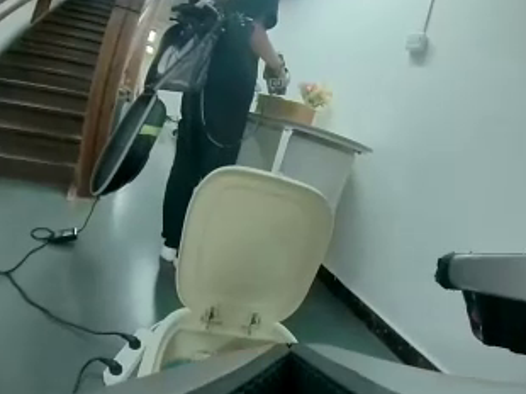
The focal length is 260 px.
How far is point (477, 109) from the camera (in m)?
0.852
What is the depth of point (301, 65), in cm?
186.0
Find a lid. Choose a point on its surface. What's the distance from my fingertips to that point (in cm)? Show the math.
Where the fingertips would meet: pixel (309, 332), depth ≈ 11.0 cm
Lid: pixel (255, 236), depth ≈ 33.8 cm
Ahead = object depth - fingertip depth = 33.8 - 11.0 = 22.8 cm
Right of the fingertips ≈ -5.7 cm
Down from the fingertips ≈ -2.4 cm
Distance = √(ahead² + right² + down²) = √(22.8² + (-5.7)² + (-2.4)²) = 23.6 cm
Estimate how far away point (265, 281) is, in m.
0.367
